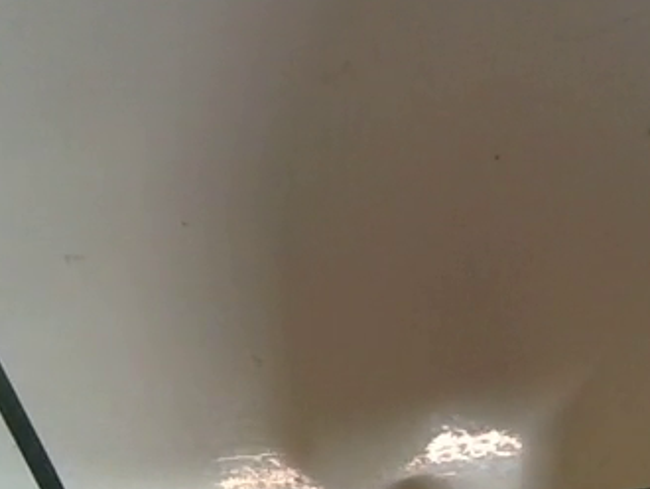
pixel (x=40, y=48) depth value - 9.1 centimeters.
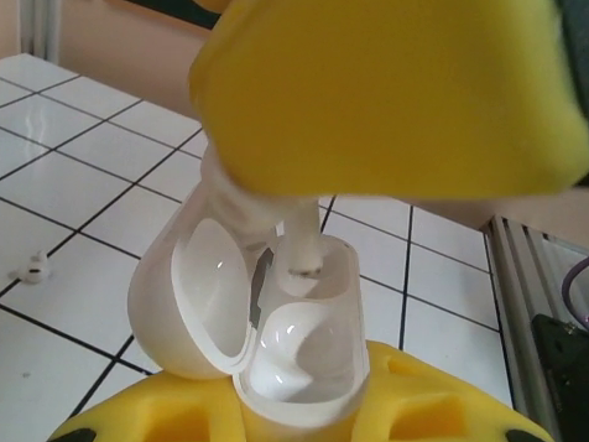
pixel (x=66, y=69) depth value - 68.1 centimeters.
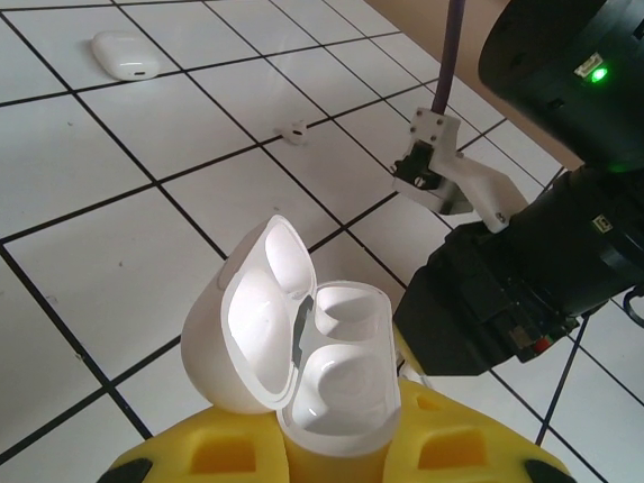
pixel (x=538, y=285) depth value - 20.0 centimeters.
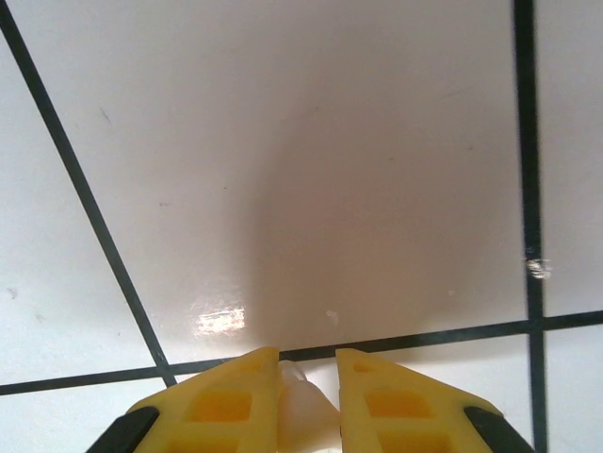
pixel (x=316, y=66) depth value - 7.4 centimeters.
